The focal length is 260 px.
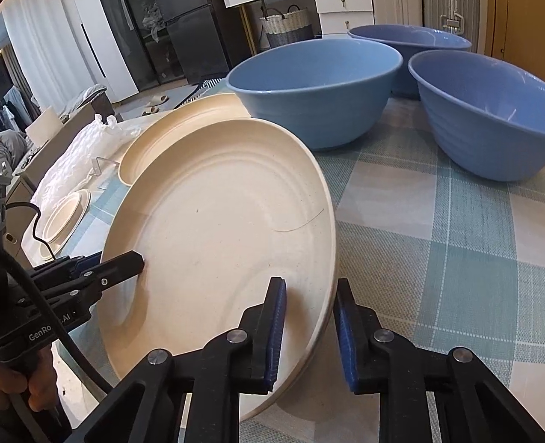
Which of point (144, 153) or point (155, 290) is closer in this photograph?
point (155, 290)

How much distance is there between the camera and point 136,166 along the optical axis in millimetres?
351

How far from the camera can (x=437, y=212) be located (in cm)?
18.1

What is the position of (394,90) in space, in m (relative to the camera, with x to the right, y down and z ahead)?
(0.165, -0.184, 0.303)

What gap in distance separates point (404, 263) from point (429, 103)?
129 millimetres

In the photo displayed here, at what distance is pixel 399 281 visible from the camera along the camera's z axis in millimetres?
157

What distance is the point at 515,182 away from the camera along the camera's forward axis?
0.557 feet

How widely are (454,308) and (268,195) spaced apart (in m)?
0.144

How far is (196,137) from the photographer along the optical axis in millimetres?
200

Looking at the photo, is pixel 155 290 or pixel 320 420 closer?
pixel 320 420

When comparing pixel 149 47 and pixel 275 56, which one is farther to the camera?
pixel 149 47

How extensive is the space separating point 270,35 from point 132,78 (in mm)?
1886

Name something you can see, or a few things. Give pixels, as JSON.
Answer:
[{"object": "small cream dish", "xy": [67, 215]}]

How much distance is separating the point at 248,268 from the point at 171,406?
10.2 centimetres

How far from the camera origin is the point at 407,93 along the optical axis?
29.6 cm

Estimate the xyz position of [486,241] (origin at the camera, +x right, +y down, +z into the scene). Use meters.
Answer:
(0.162, 0.016, 0.151)

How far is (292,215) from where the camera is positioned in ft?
0.502

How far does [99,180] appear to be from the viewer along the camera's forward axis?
1.996 feet
